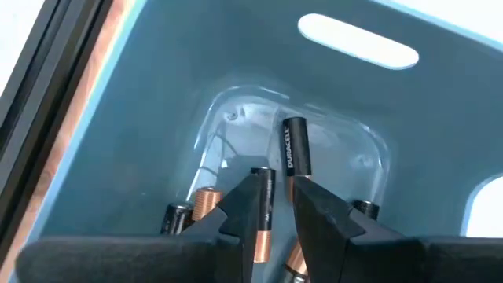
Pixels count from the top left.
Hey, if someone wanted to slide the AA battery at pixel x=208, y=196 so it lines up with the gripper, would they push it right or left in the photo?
right
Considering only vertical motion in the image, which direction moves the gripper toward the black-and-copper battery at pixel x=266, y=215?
down
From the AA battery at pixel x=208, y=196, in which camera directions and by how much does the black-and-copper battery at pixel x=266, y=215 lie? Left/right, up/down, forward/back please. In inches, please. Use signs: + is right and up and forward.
(+1.0, -0.3, -0.1)
